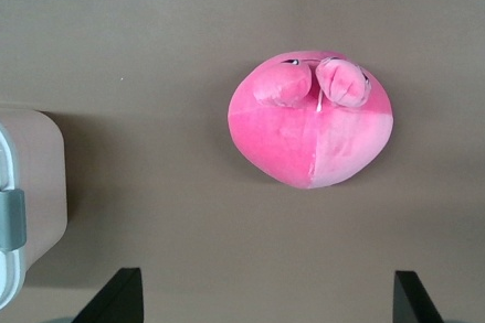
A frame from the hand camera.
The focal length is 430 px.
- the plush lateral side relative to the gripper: right
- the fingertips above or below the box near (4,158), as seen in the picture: below
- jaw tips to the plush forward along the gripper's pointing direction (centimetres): 27
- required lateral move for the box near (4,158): left
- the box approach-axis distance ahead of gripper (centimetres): 27
